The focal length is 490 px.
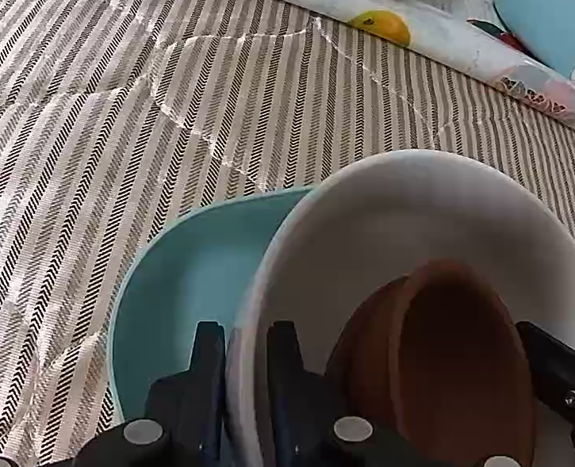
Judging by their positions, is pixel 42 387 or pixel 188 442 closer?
pixel 188 442

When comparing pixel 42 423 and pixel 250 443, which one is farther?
pixel 42 423

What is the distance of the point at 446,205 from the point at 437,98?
15.6 cm

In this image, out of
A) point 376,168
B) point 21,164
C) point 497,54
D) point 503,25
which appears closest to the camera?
point 376,168

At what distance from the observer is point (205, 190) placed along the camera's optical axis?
0.194 meters

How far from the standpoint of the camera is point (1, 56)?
18.6cm

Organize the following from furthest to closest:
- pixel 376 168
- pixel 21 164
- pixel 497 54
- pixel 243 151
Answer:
pixel 497 54, pixel 243 151, pixel 21 164, pixel 376 168

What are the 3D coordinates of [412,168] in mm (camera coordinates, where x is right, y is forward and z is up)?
(34, 129, 17)

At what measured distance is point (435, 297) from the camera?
12.8 cm

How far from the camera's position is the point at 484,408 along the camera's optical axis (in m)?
0.130

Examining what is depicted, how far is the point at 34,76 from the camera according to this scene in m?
0.188

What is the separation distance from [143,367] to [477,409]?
0.095m

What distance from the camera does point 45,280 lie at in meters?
0.154

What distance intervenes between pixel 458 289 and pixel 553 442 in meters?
0.065

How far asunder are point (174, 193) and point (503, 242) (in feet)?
0.403

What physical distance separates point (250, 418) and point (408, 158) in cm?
7.7

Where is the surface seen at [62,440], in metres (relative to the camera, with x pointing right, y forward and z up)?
(-0.070, 0.134, -0.067)

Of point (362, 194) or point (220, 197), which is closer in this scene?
point (362, 194)

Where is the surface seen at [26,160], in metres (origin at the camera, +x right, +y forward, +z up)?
(-0.102, 0.170, 0.028)

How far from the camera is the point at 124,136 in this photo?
0.191 meters

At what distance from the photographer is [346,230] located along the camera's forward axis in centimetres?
12.9

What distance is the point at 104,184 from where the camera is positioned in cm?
17.9

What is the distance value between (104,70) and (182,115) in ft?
0.144
